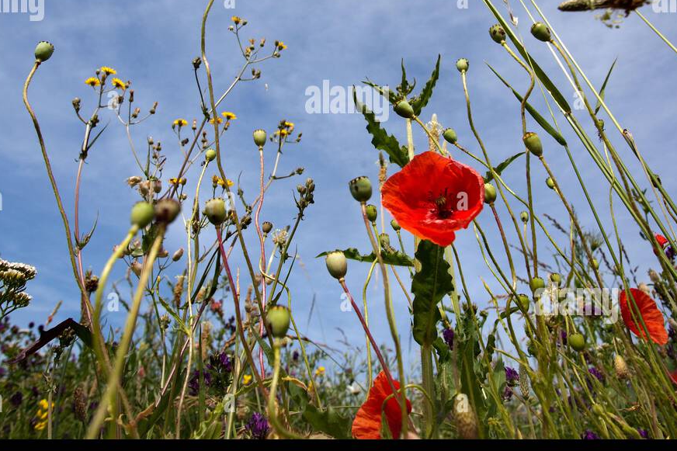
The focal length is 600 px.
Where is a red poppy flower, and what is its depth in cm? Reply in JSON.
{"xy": [434, 196], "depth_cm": 41.4}
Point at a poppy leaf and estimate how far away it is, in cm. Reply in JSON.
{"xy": [428, 290], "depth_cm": 34.8}
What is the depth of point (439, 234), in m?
0.343
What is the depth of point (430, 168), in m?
0.414
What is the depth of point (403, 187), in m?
0.408
